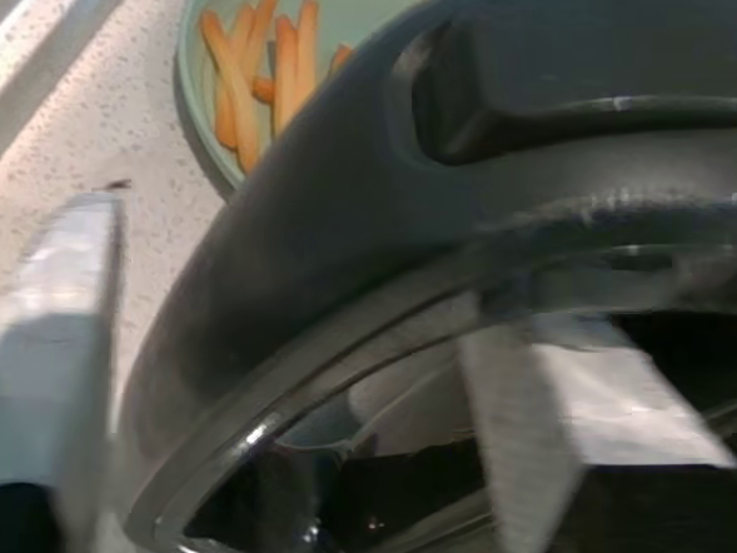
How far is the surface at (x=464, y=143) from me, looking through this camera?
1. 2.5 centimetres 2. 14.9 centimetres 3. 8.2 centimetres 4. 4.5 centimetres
3
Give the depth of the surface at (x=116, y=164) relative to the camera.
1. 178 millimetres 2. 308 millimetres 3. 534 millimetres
2
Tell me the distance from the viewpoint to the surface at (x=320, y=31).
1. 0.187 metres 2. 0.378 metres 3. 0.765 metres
2
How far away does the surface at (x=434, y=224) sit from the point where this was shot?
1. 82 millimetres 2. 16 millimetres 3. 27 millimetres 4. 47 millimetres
1
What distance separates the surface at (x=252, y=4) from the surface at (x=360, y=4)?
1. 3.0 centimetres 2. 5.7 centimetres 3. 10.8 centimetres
2
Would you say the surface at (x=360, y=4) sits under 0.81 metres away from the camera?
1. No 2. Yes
2
